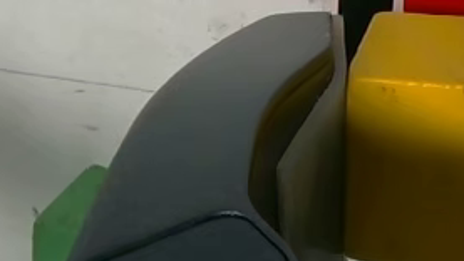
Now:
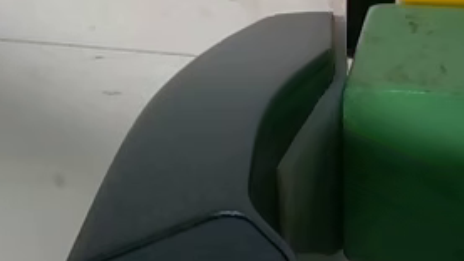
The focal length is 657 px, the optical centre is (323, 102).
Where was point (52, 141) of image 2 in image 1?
[32, 172]
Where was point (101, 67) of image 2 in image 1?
[80, 100]
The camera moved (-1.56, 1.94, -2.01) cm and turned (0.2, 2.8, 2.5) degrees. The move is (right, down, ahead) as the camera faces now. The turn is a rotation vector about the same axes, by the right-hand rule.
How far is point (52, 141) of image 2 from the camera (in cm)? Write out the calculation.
Same point in image 1: (32, 172)
Lens distortion: small
Corrected for the turn = (32, 172) rotated by (-0.2, -2.8, -2.5) degrees = (-4, 190)
Parallax in x = -4 - 52 = -56 px
Pixels from centre = -4 - 323 = -327 px
Depth = (focal length · move right - pixels from centre · move ahead) / parallax = (657 · (-1.56) - (-327) · (-2.01)) / (-56) = (-1024.92 - 657.27) / (-56) = -1682.19 / (-56) = 30.0 cm
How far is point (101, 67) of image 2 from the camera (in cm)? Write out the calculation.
Same point in image 1: (80, 100)
Lens distortion: small
Corrected for the turn = (80, 100) rotated by (-0.2, -2.8, -2.5) degrees = (43, 114)
Parallax in x = 43 - 101 = -58 px
Pixels from centre = 43 - 323 = -280 px
Depth = (focal length · move right - pixels from centre · move ahead) / parallax = (657 · (-1.56) - (-280) · (-2.01)) / (-58) = (-1024.92 - 562.8) / (-58) = -1587.72 / (-58) = 27.4 cm
